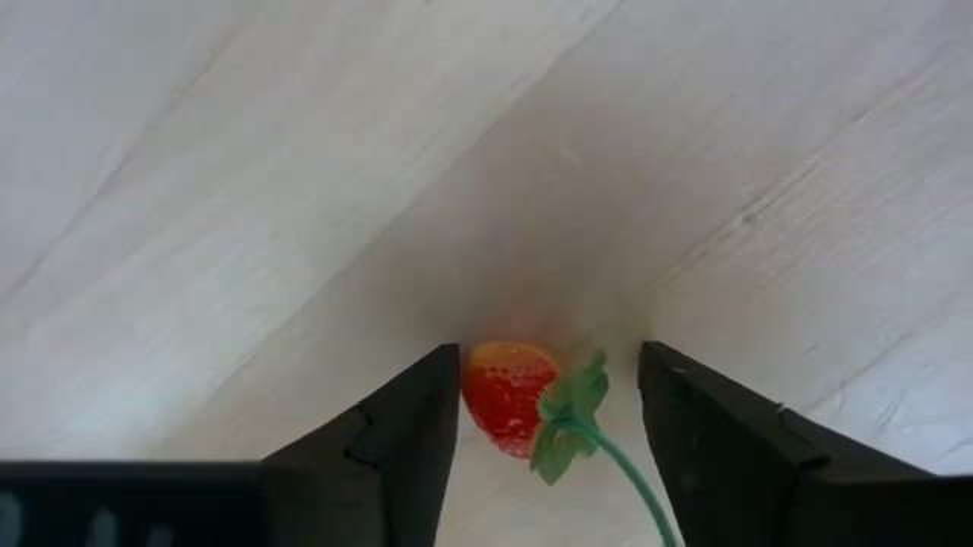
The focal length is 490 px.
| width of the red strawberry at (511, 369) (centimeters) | 1.6 |
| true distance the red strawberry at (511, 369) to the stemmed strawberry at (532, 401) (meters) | 0.007 |
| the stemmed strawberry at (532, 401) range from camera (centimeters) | 9.5 |
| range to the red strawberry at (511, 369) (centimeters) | 9.6 |
